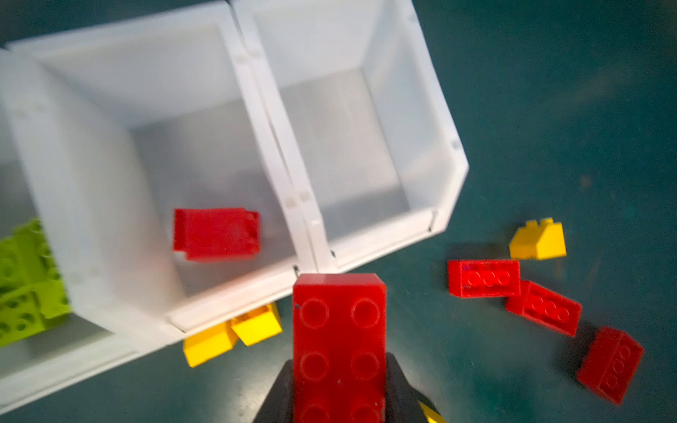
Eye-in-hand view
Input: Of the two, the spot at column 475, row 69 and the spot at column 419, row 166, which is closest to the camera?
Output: spot at column 419, row 166
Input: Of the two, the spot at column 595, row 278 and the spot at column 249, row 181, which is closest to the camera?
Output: spot at column 249, row 181
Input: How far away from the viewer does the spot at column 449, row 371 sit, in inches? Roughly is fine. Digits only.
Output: 9
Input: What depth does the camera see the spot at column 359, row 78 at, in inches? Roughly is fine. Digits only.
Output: 9
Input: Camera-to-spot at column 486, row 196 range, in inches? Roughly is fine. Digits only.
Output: 10
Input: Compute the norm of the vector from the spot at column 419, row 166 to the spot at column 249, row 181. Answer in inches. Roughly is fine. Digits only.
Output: 6
